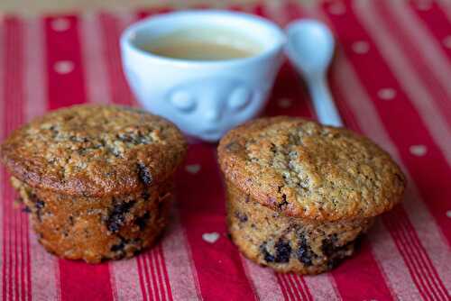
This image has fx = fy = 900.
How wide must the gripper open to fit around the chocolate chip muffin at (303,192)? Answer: 71 mm
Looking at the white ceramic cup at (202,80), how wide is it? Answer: 73 mm
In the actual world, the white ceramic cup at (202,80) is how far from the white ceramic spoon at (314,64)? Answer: 107 mm
